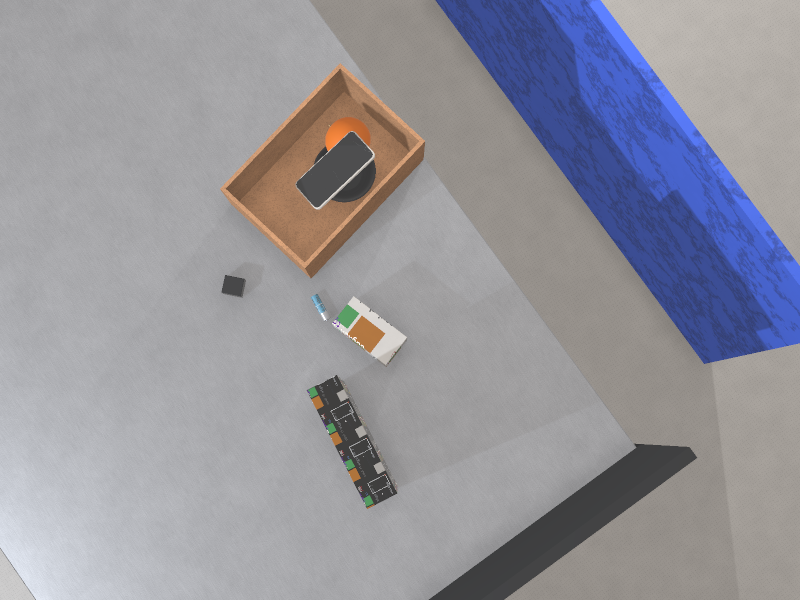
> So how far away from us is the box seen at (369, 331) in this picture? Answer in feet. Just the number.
8.3
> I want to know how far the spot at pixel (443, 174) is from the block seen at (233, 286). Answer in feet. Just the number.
3.2
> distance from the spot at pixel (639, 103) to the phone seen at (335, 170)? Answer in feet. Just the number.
1.8
